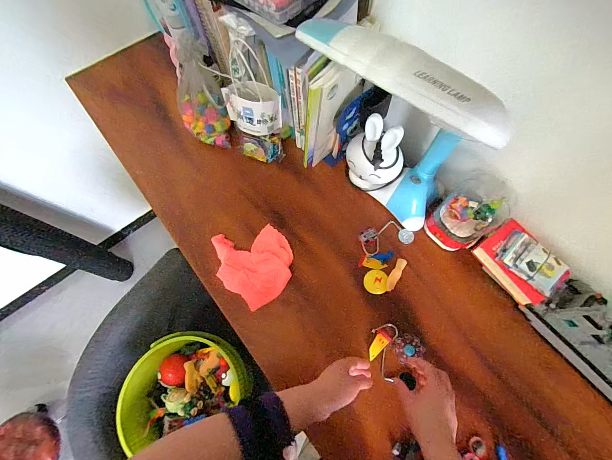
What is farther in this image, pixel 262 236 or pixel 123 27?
pixel 123 27

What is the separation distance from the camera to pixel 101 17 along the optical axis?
73.9 cm

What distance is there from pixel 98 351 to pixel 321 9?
820 mm

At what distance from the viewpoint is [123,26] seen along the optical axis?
80.1 centimetres

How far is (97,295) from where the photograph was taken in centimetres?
142.3

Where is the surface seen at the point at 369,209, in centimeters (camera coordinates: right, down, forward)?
(14.9, -4.8, 64.8)

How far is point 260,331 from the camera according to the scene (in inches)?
22.13

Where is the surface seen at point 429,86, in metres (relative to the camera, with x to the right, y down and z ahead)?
(0.113, -0.131, 0.254)

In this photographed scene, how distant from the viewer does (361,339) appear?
568 millimetres

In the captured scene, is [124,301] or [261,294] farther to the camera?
[124,301]

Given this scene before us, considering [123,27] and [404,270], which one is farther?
[123,27]

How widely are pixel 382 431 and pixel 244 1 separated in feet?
2.527

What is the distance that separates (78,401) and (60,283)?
1.071m

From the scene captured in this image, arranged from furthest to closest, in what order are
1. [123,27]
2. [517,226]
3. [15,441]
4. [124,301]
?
1. [15,441]
2. [123,27]
3. [124,301]
4. [517,226]

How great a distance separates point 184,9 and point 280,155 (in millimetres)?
345

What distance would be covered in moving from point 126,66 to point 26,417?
4.478ft

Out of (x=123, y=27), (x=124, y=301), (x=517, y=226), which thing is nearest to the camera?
(x=517, y=226)

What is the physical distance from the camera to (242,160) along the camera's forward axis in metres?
0.721

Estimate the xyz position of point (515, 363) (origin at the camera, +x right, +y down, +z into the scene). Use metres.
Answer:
(0.397, 0.253, 0.525)

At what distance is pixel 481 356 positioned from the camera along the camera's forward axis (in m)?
0.532

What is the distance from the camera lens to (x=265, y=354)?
0.551 metres

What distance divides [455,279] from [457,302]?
46mm

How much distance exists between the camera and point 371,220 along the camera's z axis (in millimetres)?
638
